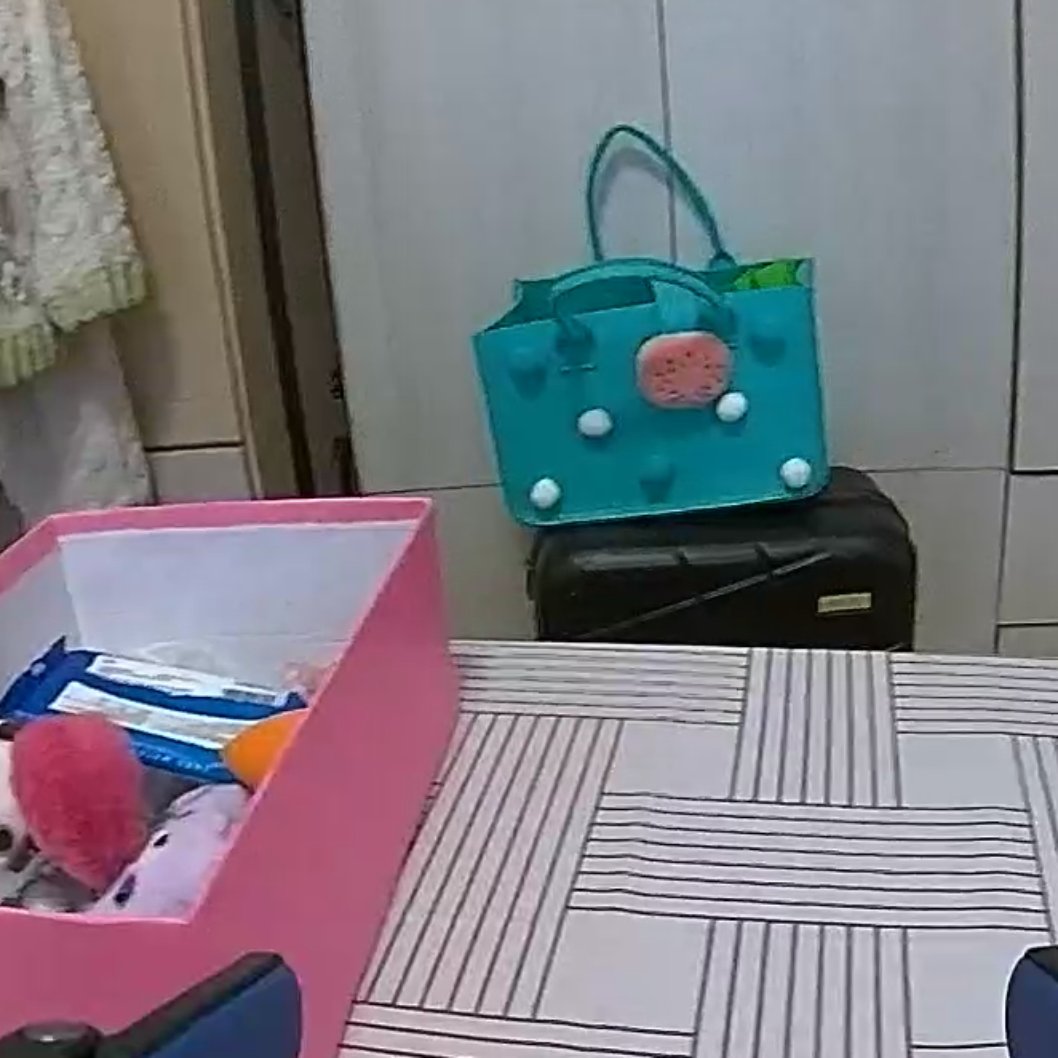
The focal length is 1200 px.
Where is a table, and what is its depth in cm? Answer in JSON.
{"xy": [827, 873], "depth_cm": 46.4}
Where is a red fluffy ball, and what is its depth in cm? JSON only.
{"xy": [77, 790], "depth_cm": 38.2}
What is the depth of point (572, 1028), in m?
0.396
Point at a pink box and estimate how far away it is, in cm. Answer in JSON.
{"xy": [31, 967], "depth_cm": 28.9}
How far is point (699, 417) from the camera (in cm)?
105.3
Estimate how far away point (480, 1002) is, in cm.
40.7
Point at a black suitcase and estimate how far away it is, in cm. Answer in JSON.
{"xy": [724, 560], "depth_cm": 106.9}
